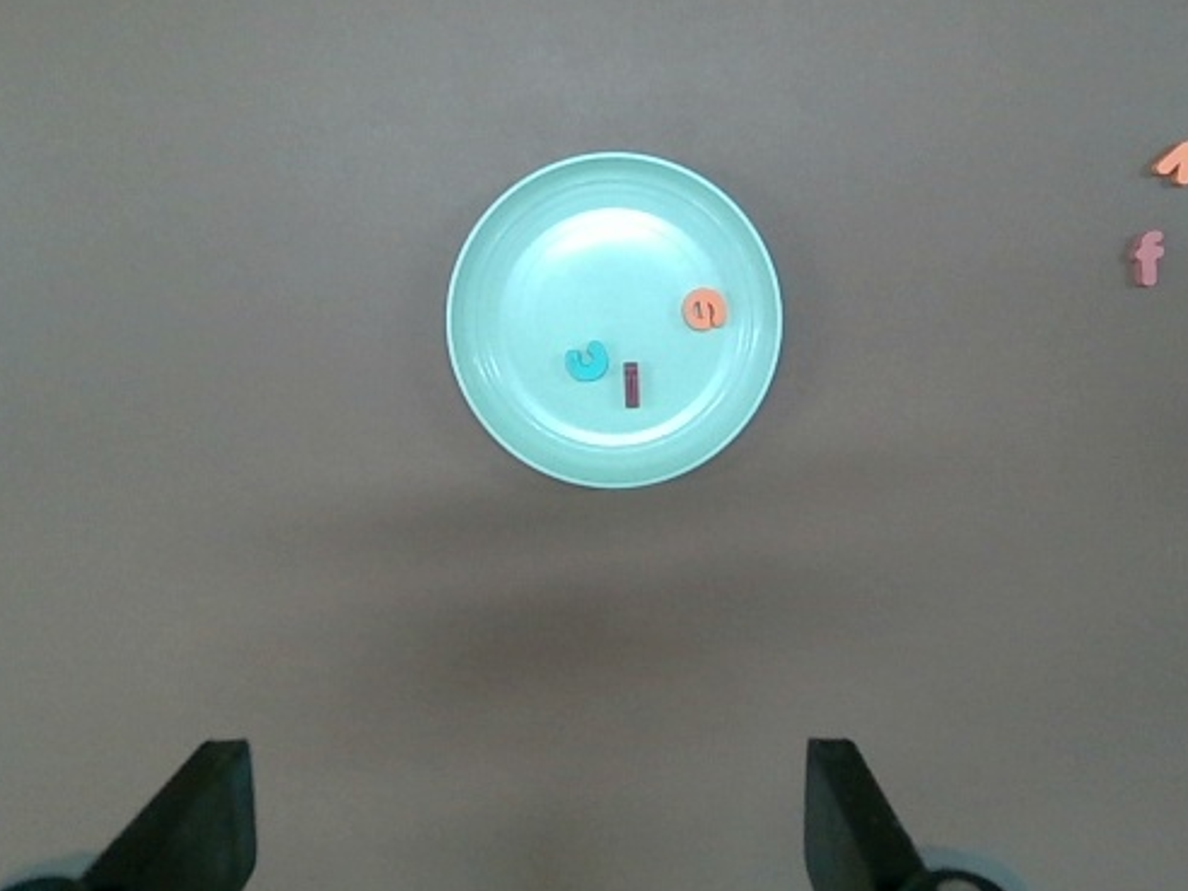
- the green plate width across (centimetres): 19.6
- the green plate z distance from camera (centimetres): 56.7
